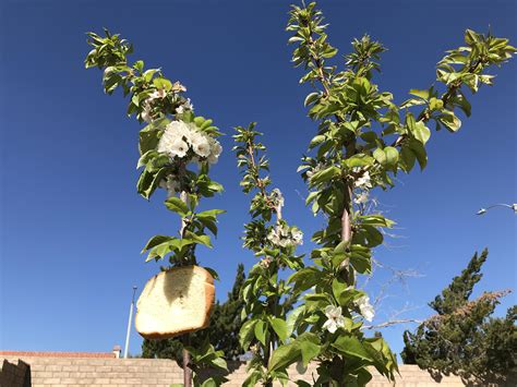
Physically, the flower cluster located at [189, 143] is about 9.0 centimeters in length.
From the lens, the green leaf located at [351, 348] is about 86.7 centimeters away.
Side to side, the width of the slice of bread located at [175, 303] is about 12.2 centimeters.
Measured point to point, the flower cluster located at [189, 143] and the slice of bread located at [175, 303] are 24.2 centimeters apart.
